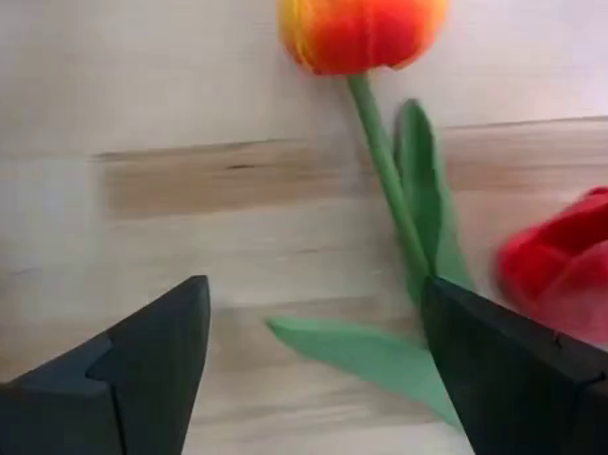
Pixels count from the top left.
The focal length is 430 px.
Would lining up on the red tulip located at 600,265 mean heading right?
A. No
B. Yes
B
